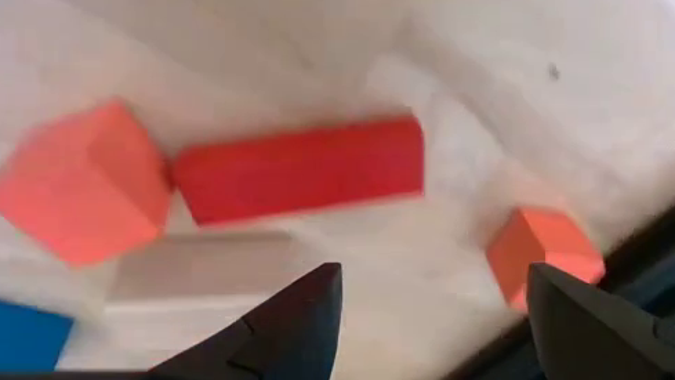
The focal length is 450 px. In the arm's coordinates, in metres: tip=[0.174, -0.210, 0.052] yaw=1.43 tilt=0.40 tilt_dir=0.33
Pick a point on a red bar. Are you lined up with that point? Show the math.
Red bar: pixel (297, 169)
Where the gripper would land: (397, 163)
Offset right in the picture ≈ -0.032 m
Offset up in the picture ≈ 0.003 m
Picture right, in the arm's axes = (cos(yaw), sin(yaw)) = (cos(1.43), sin(1.43)) = (0.140, 0.990)
Picture up, in the arm's axes = (-sin(yaw), cos(yaw)) = (-0.990, 0.140)
Move = offset right × picture right + offset up × picture up = -0.032 × (0.140, 0.990) + 0.003 × (-0.990, 0.140) = (-0.007, -0.031) m
Goal = tip + move = (0.174, -0.210) + (-0.007, -0.031) = (0.167, -0.241) m
Distance to move = √((-0.007)² + (-0.031)²) = 0.032 m
Lined up (within 0.02 m)? 0.032 ≥ 0.02, so no
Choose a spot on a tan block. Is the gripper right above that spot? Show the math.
Tan block: pixel (199, 272)
Where the gripper would land: (397, 163)
Offset right in the picture ≈ -0.070 m
Offset up in the picture ≈ -0.032 m
Picture right, in the arm's axes = (cos(yaw), sin(yaw)) = (cos(1.43), sin(1.43)) = (0.140, 0.990)
Picture up, in the arm's axes = (-sin(yaw), cos(yaw)) = (-0.990, 0.140)
Move = offset right × picture right + offset up × picture up = -0.070 × (0.140, 0.990) + (-0.032) × (-0.990, 0.140) = (0.022, -0.074) m
Goal = tip + move = (0.174, -0.210) + (0.022, -0.074) = (0.196, -0.284) m
Distance to move = √(0.022² + (-0.074)²) = 0.077 m
Lined up (within 0.02 m)? 0.077 ≥ 0.02, so no
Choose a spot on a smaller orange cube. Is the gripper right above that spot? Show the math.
Smaller orange cube: pixel (541, 248)
Where the gripper would land: (397, 163)
Offset right in the picture ≈ 0.058 m
Offset up in the picture ≈ -0.044 m
Picture right, in the arm's axes = (cos(yaw), sin(yaw)) = (cos(1.43), sin(1.43)) = (0.140, 0.990)
Picture up, in the arm's axes = (-sin(yaw), cos(yaw)) = (-0.990, 0.140)
Move = offset right × picture right + offset up × picture up = 0.058 × (0.140, 0.990) + (-0.044) × (-0.990, 0.140) = (0.052, 0.051) m
Goal = tip + move = (0.174, -0.210) + (0.052, 0.051) = (0.226, -0.159) m
Distance to move = √(0.052² + 0.051²) = 0.073 m
Lined up (within 0.02 m)? 0.073 ≥ 0.02, so no
